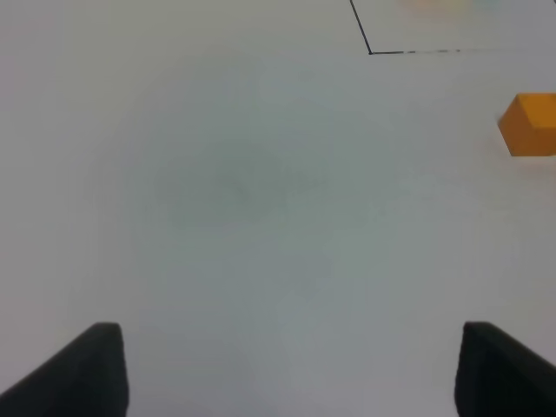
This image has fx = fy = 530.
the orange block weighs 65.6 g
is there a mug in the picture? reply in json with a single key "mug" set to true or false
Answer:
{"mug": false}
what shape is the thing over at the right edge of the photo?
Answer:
boxy, like a block
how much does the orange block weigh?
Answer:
65.6 g
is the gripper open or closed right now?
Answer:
it's open
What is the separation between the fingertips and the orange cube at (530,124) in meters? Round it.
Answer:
Approximately 0.38 meters
